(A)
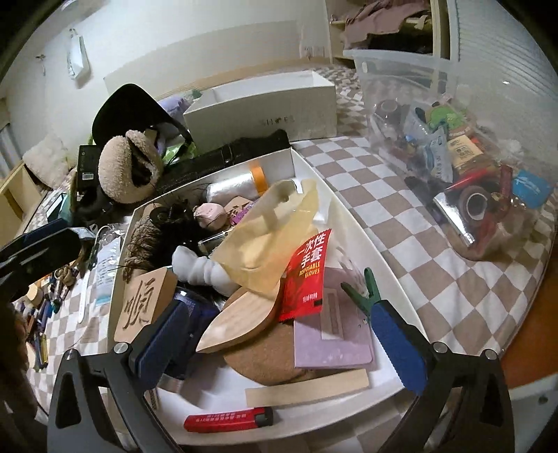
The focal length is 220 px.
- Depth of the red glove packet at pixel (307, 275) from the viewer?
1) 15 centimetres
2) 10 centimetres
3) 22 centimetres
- 1) 15 centimetres
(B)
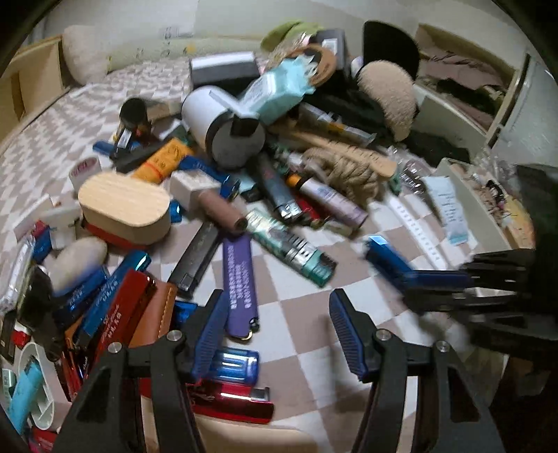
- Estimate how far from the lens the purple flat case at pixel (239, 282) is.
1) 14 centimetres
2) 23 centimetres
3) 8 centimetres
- 1) 14 centimetres
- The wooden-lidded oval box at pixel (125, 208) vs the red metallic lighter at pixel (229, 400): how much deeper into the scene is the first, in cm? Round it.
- 4 centimetres
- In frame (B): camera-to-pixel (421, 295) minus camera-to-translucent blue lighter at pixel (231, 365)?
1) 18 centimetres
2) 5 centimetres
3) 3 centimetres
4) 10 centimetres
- 3) 3 centimetres
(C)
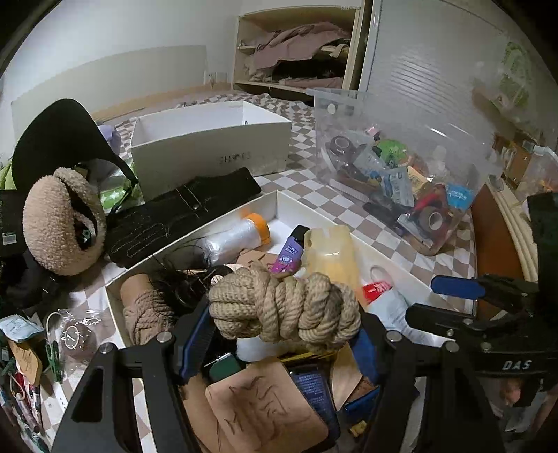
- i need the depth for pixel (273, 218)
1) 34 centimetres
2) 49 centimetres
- 1) 34 centimetres
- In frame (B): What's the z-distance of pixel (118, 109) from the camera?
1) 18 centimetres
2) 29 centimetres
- 2) 29 centimetres
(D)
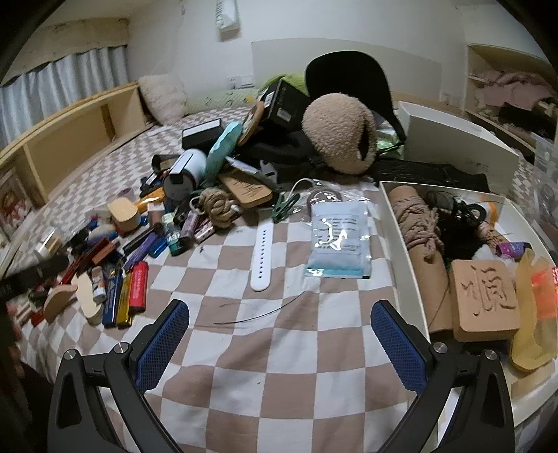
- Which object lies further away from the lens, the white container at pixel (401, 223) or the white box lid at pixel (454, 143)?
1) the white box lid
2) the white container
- 1) the white box lid
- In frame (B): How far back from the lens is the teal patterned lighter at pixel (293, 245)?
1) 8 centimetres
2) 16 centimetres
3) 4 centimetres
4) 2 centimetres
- 2) 16 centimetres
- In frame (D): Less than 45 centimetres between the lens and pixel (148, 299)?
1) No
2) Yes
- 2) Yes
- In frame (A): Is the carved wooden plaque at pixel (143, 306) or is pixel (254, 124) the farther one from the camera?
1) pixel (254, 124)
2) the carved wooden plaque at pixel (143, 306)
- 1) pixel (254, 124)
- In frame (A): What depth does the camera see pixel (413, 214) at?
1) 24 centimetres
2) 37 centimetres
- 1) 24 centimetres
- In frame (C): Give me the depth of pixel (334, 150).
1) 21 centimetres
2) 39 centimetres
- 2) 39 centimetres
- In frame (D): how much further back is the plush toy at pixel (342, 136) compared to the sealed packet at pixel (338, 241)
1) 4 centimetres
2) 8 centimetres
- 2) 8 centimetres
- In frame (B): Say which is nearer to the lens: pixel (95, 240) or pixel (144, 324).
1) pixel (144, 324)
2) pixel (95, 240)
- 1) pixel (144, 324)
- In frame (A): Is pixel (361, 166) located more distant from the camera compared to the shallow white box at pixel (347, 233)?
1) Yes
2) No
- 1) Yes
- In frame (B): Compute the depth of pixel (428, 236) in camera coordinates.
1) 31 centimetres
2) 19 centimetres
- 2) 19 centimetres
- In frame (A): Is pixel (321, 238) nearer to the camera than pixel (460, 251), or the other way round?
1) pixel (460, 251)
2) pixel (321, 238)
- 2) pixel (321, 238)
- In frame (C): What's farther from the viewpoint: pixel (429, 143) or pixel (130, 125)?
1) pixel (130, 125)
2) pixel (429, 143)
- 1) pixel (130, 125)
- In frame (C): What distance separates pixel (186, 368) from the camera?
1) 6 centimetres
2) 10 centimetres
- 1) 6 centimetres
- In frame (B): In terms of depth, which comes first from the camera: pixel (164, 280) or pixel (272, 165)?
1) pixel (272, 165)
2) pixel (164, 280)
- 2) pixel (164, 280)
